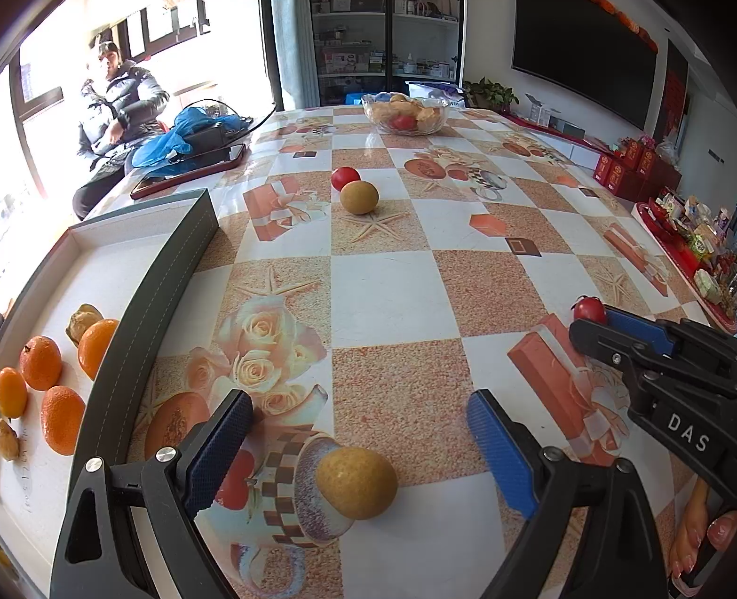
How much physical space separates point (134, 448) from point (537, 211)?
1.115ft

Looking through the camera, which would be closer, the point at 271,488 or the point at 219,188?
the point at 271,488

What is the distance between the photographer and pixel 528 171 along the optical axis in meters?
0.295

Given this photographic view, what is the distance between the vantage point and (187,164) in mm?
299

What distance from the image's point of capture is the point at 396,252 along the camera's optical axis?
0.178m

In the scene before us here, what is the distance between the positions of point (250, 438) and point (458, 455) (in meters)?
0.086

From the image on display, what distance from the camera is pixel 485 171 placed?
0.907 feet

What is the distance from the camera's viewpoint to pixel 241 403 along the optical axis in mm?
98

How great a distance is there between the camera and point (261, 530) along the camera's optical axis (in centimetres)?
7.7

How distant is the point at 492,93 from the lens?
1.538m

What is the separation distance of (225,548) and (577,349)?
0.198 metres

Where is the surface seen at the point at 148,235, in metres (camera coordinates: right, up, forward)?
(-0.195, 0.061, 0.200)

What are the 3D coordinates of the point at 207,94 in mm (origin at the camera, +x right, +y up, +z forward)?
(-642, 854, 826)

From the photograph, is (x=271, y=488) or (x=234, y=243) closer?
(x=271, y=488)

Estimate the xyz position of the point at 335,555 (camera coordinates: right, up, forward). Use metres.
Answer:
(-0.011, -0.092, 0.073)

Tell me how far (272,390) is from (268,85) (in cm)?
155.4

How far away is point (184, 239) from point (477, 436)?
0.193 m

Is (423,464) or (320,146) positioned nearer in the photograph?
(423,464)

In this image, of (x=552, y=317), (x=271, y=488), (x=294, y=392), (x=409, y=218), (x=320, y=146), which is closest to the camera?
(x=271, y=488)

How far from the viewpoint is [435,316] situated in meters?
0.146

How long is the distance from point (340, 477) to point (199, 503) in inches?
1.75

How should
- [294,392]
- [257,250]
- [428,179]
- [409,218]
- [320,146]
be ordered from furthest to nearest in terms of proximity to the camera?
[320,146] → [428,179] → [409,218] → [257,250] → [294,392]

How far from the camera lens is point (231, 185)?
0.253m
